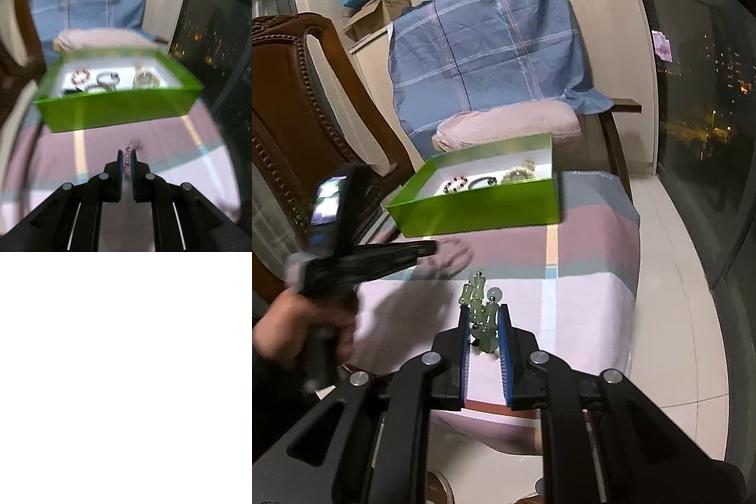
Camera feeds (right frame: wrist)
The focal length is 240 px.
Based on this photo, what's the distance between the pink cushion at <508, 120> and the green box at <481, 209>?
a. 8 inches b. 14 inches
b
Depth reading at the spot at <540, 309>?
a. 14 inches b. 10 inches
b
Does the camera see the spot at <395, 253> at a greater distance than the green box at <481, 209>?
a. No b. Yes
a
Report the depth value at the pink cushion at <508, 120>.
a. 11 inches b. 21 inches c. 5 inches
b
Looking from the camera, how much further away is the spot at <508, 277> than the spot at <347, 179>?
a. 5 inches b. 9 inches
a
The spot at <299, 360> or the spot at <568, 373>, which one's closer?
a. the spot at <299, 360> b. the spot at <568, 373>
b
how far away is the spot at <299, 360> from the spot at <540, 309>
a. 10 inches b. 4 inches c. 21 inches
a
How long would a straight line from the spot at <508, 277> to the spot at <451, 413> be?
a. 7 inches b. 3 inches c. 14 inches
a
